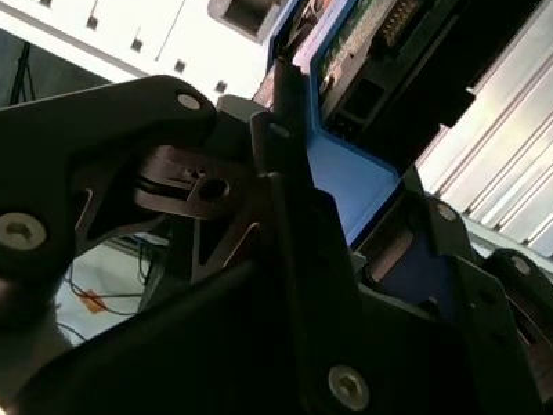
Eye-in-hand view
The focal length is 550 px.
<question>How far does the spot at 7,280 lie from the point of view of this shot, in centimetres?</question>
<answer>Approx. 6.6 centimetres</answer>
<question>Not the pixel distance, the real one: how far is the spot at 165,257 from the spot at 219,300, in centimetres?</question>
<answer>Approx. 122.6 centimetres</answer>
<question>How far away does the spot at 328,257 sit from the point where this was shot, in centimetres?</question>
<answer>Approx. 8.6 centimetres</answer>
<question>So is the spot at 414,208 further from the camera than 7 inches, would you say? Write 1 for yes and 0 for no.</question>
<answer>0</answer>
